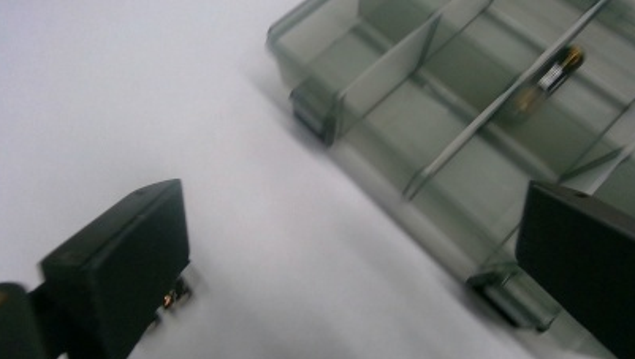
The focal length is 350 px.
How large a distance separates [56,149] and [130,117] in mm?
45

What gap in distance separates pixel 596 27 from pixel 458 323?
0.16 meters

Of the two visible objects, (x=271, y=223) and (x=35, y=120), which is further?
(x=35, y=120)

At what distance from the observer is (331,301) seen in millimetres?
162

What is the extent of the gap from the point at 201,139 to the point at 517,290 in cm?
16.5

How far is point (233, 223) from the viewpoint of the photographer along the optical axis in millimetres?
176

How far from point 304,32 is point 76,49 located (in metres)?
0.15

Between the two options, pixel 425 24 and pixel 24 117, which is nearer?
pixel 425 24

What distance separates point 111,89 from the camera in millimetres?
205

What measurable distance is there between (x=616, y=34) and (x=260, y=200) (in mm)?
195

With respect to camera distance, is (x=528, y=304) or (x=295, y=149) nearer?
(x=528, y=304)

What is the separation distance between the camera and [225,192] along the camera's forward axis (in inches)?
7.13

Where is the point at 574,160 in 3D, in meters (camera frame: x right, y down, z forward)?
(0.119, -0.009, 0.158)

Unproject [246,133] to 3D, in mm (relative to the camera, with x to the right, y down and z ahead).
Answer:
(-39, -25, 191)

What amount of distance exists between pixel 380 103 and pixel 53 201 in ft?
0.61

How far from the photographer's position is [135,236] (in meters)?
0.07

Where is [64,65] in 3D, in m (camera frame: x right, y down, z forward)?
(-0.157, -0.071, 0.212)

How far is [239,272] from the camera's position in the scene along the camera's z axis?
0.552 ft

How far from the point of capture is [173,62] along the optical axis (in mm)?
208

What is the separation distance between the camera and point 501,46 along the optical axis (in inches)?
7.76

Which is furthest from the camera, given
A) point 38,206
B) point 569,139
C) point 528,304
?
point 38,206

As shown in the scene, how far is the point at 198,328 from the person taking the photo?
16.1cm

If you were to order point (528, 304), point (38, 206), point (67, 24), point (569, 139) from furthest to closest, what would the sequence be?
point (67, 24), point (38, 206), point (569, 139), point (528, 304)
